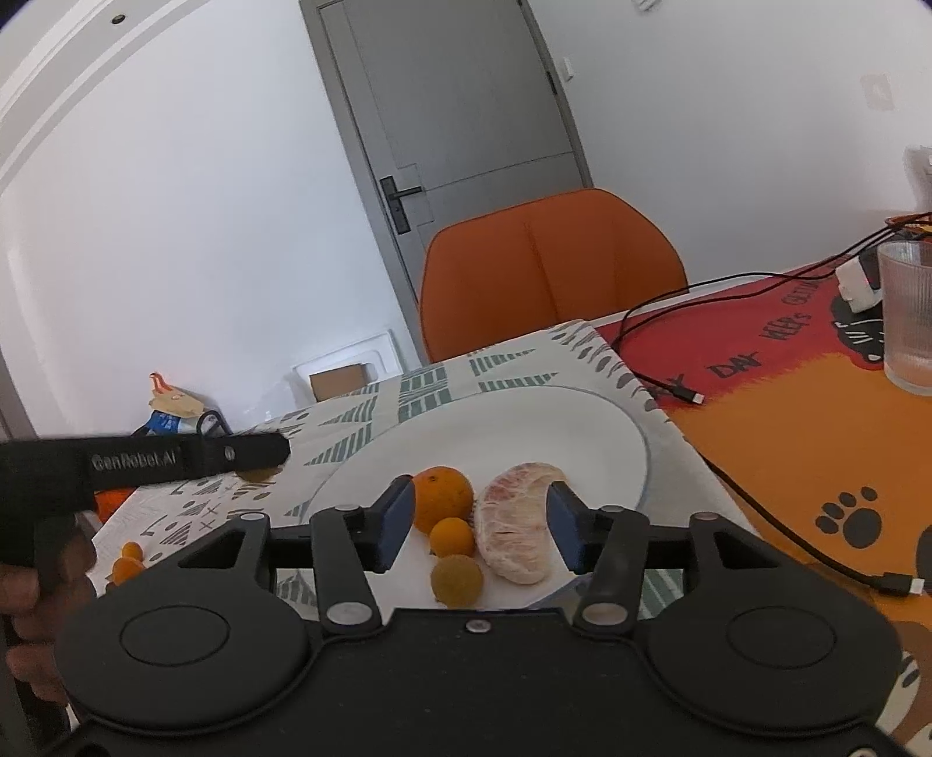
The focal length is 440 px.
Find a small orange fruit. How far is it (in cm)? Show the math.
Pixel: (452, 536)
Endpoints: (428, 538), (473, 536)
Apparent size = sqrt((473 - 428)^2 + (538 - 536)^2) = 45 px
Physical size: about 2.4 cm
Distance from the camera = focal length * physical size / apparent size = 440 * 2.4 / 45 = 23.5 cm
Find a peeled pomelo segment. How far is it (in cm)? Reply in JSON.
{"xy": [516, 533], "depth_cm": 21.4}
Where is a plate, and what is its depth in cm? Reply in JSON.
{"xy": [525, 420], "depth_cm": 30.2}
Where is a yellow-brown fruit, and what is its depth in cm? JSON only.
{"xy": [456, 580], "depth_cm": 18.9}
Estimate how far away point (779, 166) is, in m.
0.59
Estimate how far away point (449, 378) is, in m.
0.49
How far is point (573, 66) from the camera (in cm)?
124.4
